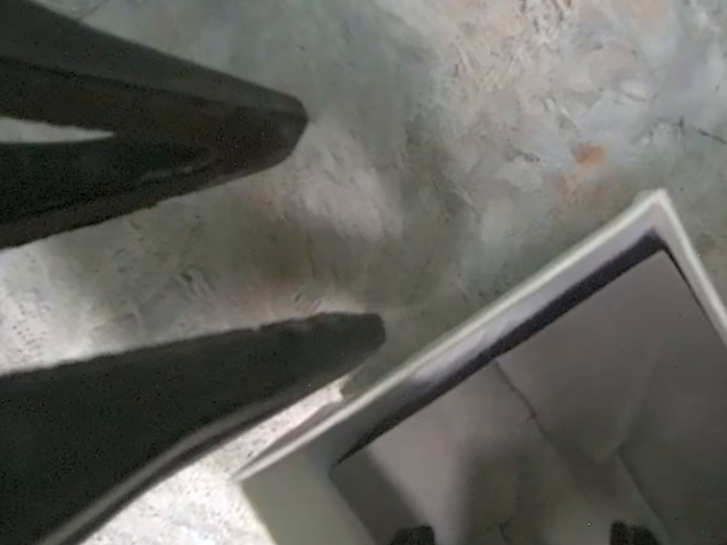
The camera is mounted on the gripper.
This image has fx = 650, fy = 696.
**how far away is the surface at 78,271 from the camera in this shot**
Approx. 14.6 centimeters

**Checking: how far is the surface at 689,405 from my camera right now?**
Approx. 10.8 centimeters

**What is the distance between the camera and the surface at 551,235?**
Approx. 11.5 centimeters

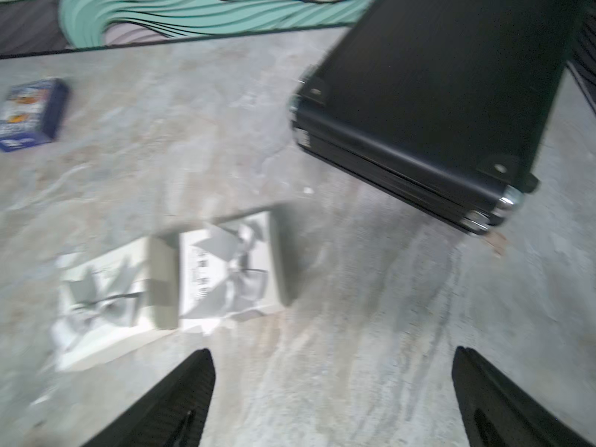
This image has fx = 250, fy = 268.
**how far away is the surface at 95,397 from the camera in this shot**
Approx. 22.0 centimeters

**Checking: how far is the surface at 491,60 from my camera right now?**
Approx. 21.4 centimeters

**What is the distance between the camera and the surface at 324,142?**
Approx. 23.2 centimeters

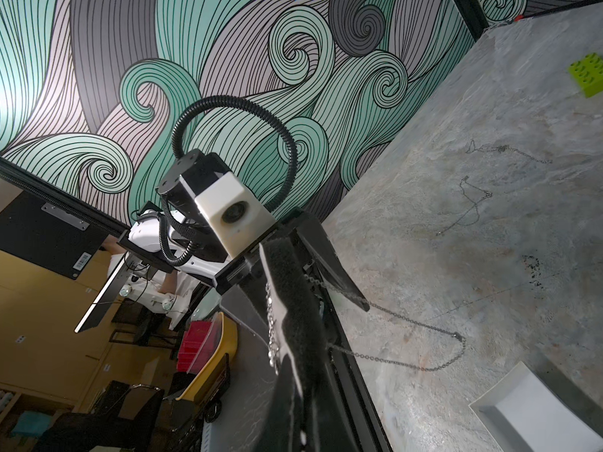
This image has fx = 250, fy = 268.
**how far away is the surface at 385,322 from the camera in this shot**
Approx. 43.3 centimeters

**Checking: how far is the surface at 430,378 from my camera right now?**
Approx. 34.2 centimeters

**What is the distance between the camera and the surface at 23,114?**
Approx. 57.9 centimeters

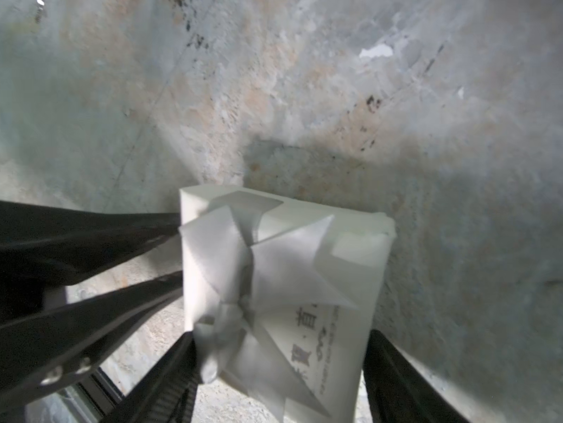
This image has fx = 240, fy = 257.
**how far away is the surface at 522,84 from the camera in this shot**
Approx. 7.5 centimeters

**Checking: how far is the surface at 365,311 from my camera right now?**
Approx. 7.3 centimeters

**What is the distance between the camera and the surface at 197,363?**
Approx. 8.9 centimeters

